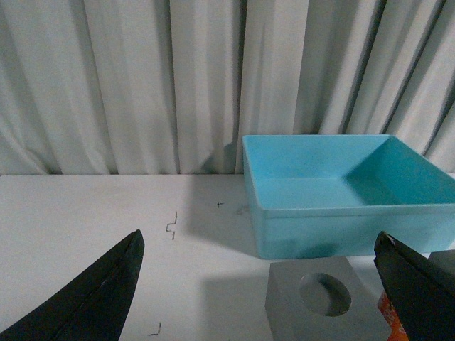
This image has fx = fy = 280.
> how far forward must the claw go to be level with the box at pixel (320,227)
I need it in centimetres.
22.1 cm ahead.
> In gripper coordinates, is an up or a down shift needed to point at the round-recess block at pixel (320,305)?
Move the gripper down.
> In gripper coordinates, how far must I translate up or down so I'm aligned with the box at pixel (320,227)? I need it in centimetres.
Go 18.6 cm down.
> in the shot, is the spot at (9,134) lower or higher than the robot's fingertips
The spot at (9,134) is higher in the shot.
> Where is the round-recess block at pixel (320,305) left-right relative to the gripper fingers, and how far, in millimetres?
Around 85 mm right.
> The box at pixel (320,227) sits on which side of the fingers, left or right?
Looks like right.
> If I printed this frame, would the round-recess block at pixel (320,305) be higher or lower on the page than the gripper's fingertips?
The round-recess block at pixel (320,305) is lower in the frame.
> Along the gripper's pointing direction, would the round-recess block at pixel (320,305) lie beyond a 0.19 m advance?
No.
